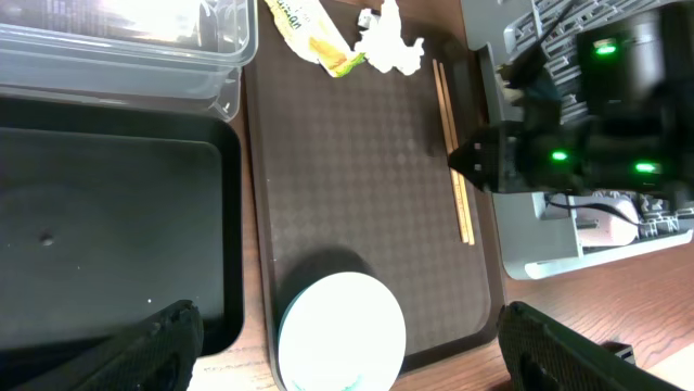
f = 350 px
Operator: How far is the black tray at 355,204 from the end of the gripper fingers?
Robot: 28.1 centimetres
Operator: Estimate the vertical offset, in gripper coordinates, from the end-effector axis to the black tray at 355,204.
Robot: down 10.1 centimetres
